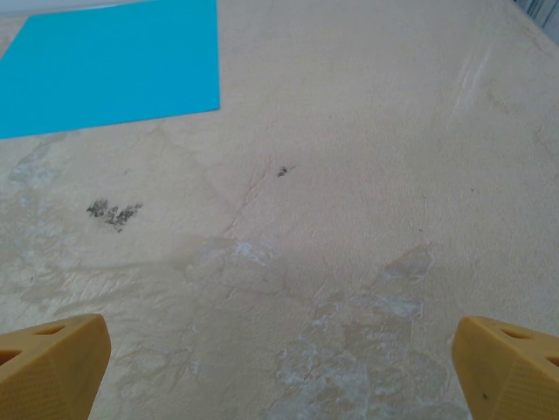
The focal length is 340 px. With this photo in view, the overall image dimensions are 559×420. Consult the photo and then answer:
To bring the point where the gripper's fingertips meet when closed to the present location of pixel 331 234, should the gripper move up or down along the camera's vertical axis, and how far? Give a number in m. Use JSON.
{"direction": "up", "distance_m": 0.020}

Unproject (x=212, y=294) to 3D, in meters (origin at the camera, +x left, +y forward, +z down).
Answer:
(0.031, 0.162, 0.041)

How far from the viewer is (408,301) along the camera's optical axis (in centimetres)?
15.5

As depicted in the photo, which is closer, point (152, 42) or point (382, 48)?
point (382, 48)

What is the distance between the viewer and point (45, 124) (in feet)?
0.805

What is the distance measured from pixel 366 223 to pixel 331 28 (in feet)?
0.661

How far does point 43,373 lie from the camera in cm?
7.1

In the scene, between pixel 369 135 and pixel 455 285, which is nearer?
pixel 455 285

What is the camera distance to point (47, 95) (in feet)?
0.874

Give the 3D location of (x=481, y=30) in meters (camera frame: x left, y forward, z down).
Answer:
(-0.167, 0.279, -0.145)

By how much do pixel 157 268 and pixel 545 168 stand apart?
220 millimetres

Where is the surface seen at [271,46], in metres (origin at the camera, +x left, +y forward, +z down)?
(0.005, 0.287, -0.134)

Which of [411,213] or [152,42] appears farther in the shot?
[152,42]

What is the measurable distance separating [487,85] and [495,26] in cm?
8.3

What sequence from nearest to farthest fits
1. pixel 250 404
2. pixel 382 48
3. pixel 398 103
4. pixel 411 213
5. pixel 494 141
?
pixel 250 404 → pixel 411 213 → pixel 494 141 → pixel 398 103 → pixel 382 48

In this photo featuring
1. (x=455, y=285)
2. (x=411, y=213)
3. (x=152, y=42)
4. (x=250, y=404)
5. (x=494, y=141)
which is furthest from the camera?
(x=152, y=42)

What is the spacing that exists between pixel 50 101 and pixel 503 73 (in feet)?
1.108

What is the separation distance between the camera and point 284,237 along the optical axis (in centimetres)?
17.8

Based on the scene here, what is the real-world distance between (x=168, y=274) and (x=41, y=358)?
0.100 meters

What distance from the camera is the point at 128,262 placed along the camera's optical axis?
0.176 metres

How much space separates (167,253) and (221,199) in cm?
4.2

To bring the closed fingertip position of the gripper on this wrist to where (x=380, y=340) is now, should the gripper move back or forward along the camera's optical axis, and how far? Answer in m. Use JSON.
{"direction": "forward", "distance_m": 0.052}

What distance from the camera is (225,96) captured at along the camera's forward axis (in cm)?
25.0

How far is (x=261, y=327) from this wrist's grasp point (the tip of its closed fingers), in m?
0.061

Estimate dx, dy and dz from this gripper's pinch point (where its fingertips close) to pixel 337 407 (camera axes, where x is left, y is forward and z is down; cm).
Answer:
(-2.3, 3.8, 4.3)

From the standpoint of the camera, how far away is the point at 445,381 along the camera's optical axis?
135 millimetres

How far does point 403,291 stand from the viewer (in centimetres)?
15.7
